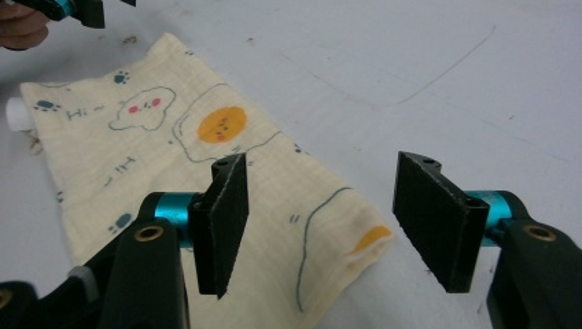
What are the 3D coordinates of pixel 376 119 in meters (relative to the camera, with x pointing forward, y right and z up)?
(0.199, 0.058, 0.029)

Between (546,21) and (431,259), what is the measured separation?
253 mm

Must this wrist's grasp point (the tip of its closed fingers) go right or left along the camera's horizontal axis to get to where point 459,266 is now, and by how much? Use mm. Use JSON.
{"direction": "right", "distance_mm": 32}

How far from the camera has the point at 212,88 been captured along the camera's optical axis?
0.252 meters

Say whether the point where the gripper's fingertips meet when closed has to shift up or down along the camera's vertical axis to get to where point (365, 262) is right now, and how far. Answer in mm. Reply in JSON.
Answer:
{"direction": "down", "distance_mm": 41}

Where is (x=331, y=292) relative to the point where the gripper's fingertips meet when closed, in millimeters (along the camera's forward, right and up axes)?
(27, 10, -54)

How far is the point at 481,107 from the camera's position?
18.9 centimetres

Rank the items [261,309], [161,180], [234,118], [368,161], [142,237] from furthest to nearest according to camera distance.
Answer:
[234,118], [161,180], [368,161], [261,309], [142,237]

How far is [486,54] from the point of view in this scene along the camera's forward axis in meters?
0.218

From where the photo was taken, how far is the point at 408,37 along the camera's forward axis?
24.7 cm

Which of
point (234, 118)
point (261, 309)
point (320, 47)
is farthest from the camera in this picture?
point (320, 47)

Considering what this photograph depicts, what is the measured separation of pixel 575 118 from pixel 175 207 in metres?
0.219

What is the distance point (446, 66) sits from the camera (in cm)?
21.8

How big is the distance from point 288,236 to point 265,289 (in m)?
0.029

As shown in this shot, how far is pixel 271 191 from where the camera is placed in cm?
18.0

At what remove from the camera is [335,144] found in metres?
0.193

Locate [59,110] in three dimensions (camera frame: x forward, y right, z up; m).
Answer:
(0.278, -0.217, 0.051)

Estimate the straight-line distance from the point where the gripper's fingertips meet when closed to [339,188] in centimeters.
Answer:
6.2

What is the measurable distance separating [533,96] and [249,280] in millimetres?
204

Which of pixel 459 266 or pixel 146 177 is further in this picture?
pixel 146 177

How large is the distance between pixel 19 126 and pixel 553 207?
406 millimetres

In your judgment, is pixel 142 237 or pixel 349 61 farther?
pixel 349 61

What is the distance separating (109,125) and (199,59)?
0.325 ft

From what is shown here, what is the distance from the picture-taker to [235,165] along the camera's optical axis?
0.091m

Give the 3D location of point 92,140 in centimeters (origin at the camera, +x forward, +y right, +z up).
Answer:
(24.4, -16.3, 1.9)

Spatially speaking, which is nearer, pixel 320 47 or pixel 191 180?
pixel 191 180

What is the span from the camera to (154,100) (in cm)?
26.1
